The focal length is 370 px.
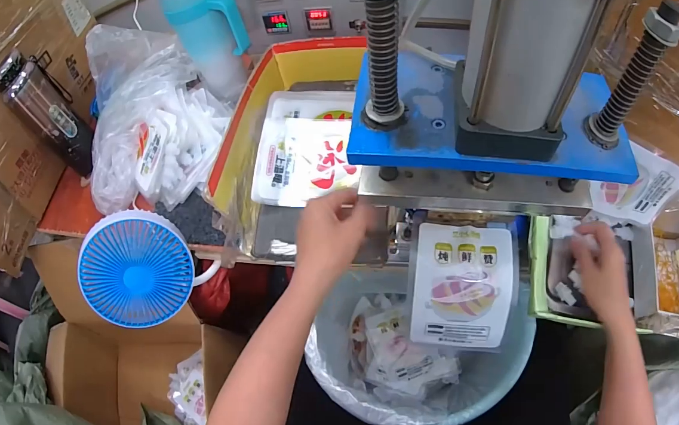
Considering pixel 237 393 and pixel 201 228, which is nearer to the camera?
pixel 237 393

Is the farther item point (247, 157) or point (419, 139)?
point (247, 157)

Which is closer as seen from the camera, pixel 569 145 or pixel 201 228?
pixel 569 145

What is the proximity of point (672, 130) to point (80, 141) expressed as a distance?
0.948 metres

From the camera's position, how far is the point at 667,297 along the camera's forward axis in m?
0.352

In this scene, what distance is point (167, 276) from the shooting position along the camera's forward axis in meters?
0.465

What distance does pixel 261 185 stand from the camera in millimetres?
485

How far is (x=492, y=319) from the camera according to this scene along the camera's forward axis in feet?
1.268

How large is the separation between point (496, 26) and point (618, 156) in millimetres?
166

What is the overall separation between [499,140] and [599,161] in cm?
9.4

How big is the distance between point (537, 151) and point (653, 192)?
26.5cm

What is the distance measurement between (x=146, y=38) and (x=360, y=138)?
0.674 metres

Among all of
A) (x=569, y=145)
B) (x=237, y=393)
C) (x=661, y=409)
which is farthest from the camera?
(x=661, y=409)

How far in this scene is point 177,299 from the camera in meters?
0.478

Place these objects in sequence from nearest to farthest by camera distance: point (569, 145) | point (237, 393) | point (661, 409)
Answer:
1. point (569, 145)
2. point (237, 393)
3. point (661, 409)

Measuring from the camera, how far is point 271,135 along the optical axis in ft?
1.690

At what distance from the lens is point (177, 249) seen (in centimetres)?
45.9

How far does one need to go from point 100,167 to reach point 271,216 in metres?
0.356

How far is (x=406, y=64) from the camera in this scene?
0.298 metres

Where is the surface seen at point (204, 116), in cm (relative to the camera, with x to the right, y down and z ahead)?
(-23.7, -16.4, 59.2)

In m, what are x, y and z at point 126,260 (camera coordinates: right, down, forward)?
(-0.277, 0.059, 0.411)

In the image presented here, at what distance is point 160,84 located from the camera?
565 millimetres

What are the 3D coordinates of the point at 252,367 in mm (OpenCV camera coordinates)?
(-78, 131, 289)
